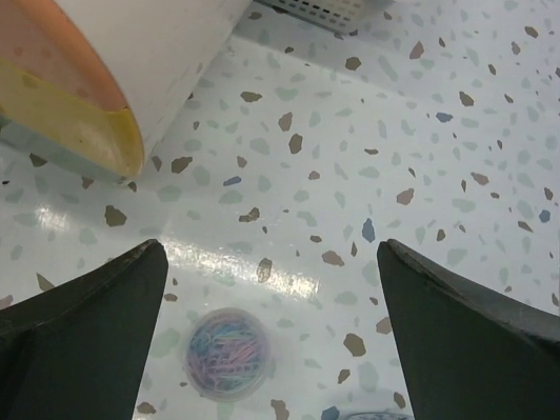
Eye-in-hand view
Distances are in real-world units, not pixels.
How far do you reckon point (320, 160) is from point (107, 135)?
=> Around 22 cm, point to point.
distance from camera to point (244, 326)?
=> Roughly 30 cm from the viewpoint.
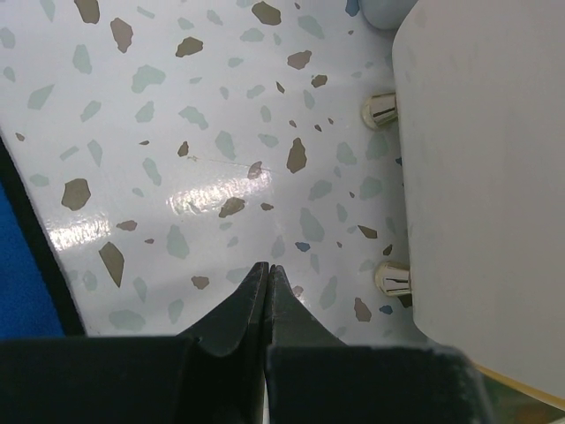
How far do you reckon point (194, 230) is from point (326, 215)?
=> Around 9 cm, point to point.
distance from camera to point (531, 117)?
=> Roughly 13 cm from the viewpoint.
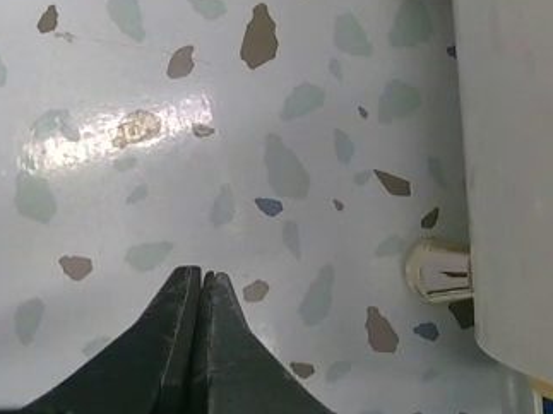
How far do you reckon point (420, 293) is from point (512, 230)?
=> Around 10 cm, point to point.
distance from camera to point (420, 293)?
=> Roughly 26 cm from the viewpoint.
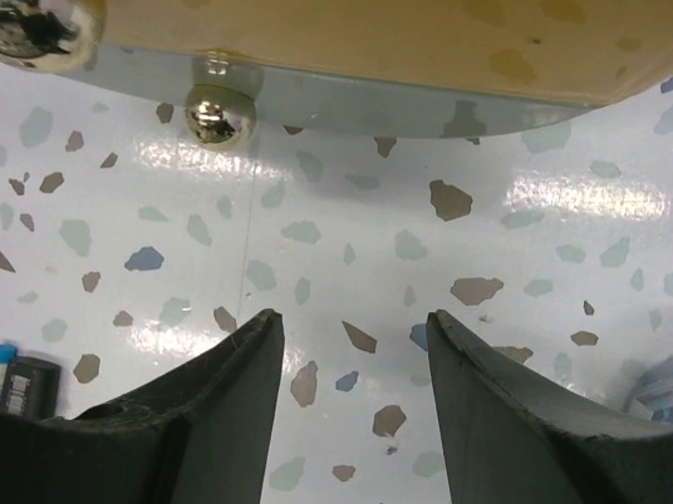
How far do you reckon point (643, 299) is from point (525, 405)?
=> Around 14 cm, point to point.
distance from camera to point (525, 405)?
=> Roughly 8 cm from the viewpoint.
